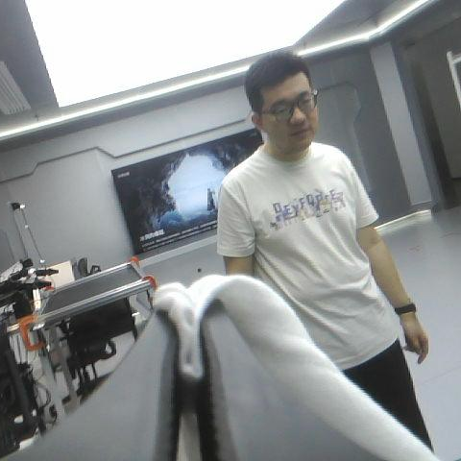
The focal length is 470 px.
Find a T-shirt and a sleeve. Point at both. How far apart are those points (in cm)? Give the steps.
T-shirt: at (293, 215), depth ≈ 110.1 cm
Sleeve: at (235, 230), depth ≈ 113.4 cm
Difference across the image ≈ 13.5 cm
Depth difference = 113.4 - 110.1 = 3.3 cm
Total distance = √(difference across the image² + depth difference²) = √(13.5² + 3.3²) = 13.9 cm
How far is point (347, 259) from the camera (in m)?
1.13
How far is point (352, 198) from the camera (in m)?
1.17
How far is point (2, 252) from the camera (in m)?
5.04
